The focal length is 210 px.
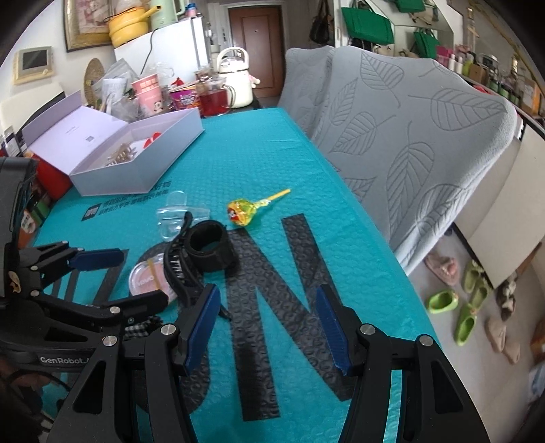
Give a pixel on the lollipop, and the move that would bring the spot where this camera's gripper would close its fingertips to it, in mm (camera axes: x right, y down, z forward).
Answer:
[242,211], offset (-25, -56, 65)

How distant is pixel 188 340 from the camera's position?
70 mm

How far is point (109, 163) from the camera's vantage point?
308mm

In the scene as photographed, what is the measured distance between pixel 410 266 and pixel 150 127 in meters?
0.622

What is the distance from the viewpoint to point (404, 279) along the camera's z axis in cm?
13.9

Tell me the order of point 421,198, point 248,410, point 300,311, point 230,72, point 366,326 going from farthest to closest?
point 230,72
point 421,198
point 300,311
point 248,410
point 366,326

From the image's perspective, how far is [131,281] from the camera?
0.160m

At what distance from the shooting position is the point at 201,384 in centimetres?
11.3

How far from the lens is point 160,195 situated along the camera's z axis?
0.862 ft

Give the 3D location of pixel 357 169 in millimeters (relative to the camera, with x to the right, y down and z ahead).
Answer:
(173, -123, 370)

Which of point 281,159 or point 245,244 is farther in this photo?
point 281,159

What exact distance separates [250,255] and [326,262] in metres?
0.067

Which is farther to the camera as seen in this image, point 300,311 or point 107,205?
point 107,205

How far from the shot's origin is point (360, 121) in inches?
13.97

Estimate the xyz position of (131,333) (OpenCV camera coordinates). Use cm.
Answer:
(-10.2, 7.6, 12.0)

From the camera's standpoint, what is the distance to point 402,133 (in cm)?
27.3

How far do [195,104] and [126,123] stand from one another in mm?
206

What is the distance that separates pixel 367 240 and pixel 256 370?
14.1cm
